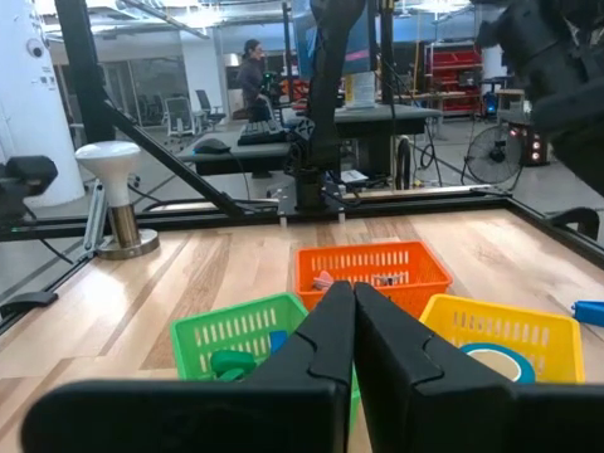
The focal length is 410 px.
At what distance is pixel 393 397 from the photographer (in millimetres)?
67

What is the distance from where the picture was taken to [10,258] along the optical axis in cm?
270.9

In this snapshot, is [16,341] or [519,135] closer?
[16,341]

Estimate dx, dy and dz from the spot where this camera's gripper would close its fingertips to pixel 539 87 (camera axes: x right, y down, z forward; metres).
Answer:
(0.205, -0.147, 0.259)

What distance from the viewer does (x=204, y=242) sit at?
69.9 centimetres

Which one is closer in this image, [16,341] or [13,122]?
[16,341]

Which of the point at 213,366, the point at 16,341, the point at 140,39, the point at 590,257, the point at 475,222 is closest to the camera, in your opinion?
the point at 213,366

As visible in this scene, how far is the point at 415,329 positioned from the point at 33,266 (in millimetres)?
3011

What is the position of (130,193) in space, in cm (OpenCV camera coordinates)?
(-27.8, -5.4, 66.8)

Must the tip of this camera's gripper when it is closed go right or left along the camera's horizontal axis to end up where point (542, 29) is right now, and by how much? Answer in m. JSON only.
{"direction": "right", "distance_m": 0.207}

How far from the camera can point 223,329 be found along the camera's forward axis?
36.8cm

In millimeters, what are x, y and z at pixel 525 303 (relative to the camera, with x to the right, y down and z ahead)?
(248, 86, 442)

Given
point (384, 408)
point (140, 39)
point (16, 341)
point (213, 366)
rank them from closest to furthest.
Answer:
point (384, 408)
point (213, 366)
point (16, 341)
point (140, 39)

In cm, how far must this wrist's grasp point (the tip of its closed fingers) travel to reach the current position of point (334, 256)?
37.8

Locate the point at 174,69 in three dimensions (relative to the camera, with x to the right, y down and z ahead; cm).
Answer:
(-123.3, -151.5, 397.6)

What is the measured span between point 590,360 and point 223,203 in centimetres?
59.9

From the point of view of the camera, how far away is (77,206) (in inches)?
136.04

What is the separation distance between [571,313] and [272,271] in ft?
1.18

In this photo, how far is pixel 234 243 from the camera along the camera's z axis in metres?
0.68

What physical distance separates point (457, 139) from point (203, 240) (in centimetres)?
375.9

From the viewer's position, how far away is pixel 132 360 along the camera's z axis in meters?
0.40

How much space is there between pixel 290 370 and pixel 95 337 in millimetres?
456

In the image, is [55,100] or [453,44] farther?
[453,44]

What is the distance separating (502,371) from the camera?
0.32 m

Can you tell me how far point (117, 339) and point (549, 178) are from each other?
149.71 inches

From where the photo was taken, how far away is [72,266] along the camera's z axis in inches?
24.80

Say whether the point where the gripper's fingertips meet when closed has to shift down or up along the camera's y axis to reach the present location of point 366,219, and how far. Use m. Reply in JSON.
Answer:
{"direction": "up", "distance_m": 0.032}
